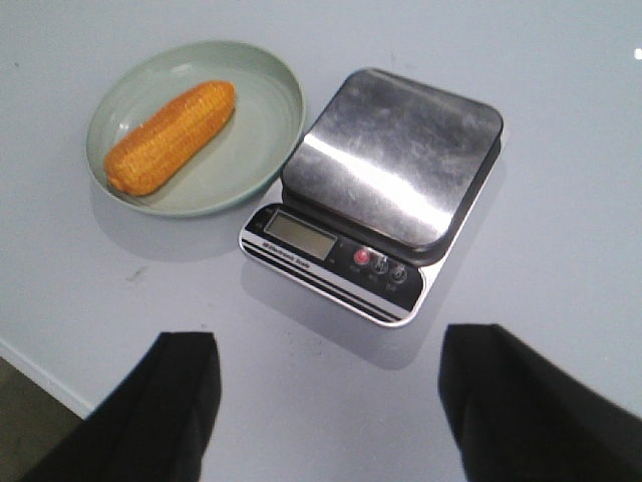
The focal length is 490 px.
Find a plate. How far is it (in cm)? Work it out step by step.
Pixel: (242, 160)
Opposite edges: (88, 165), (302, 94)
Span in the image = √((302 - 88)² + (165 - 94)²) = 225 px
Physical span ≈ 19.5 cm
Depth = focal length × physical span / span in the image = 490 × 19.5 / 225 = 42.5 cm
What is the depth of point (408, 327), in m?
0.347
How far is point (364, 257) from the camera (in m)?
0.353
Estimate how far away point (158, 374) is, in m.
0.098
